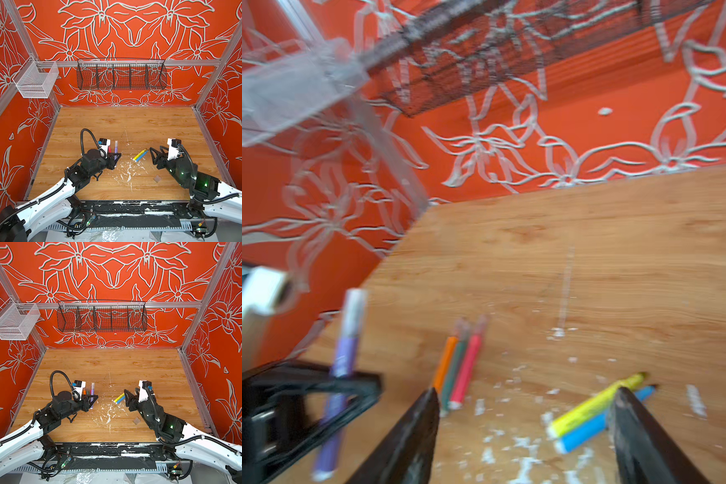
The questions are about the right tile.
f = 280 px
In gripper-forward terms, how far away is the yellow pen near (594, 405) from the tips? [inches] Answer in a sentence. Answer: The axial distance from the jaws to the yellow pen near (594, 405) is 5.4 inches.
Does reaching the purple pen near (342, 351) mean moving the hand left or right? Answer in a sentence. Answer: The purple pen near (342, 351) lies to the gripper's left.
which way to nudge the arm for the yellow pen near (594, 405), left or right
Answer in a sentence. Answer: Relative to the gripper, the yellow pen near (594, 405) is on the right.
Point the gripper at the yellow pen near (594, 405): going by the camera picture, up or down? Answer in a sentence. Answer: In image space, the end effector points at the yellow pen near (594, 405) after moving down.
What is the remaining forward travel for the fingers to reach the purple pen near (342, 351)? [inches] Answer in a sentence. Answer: The along-axis distance from the fingertips to the purple pen near (342, 351) works out to 4.1 inches.
